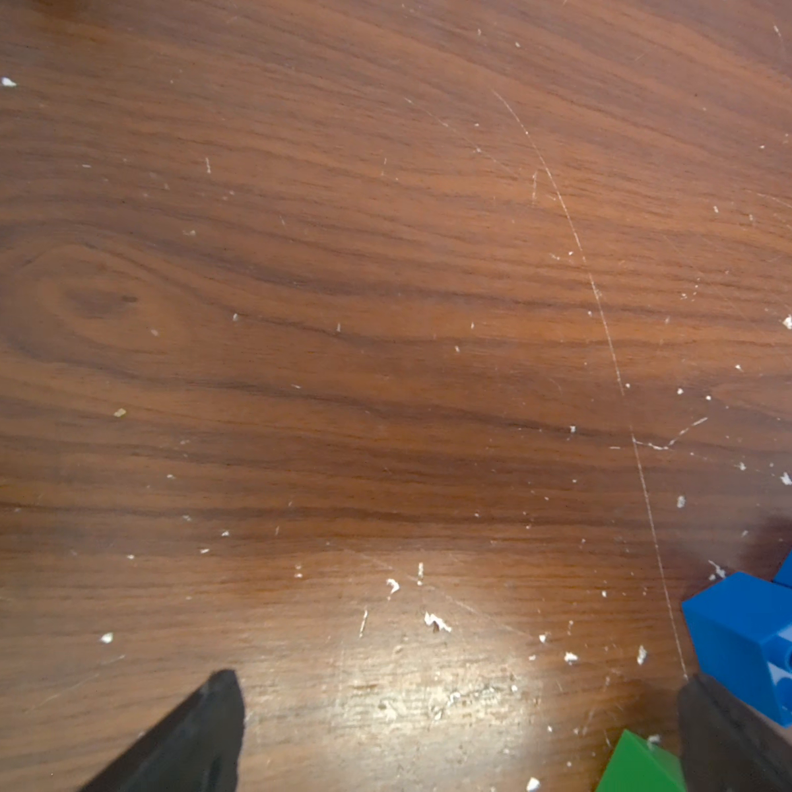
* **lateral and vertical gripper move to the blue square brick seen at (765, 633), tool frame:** 108 mm to the right, 46 mm down
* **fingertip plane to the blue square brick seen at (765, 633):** 43 mm
